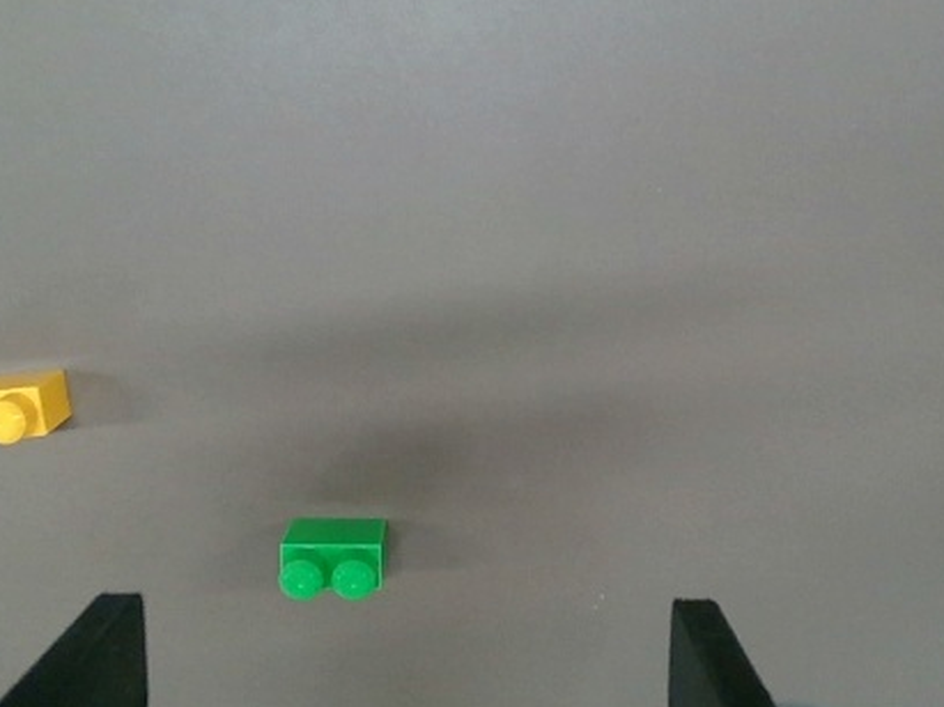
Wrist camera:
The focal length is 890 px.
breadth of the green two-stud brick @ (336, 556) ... 6.3 cm
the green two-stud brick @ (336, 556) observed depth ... 54.4 cm
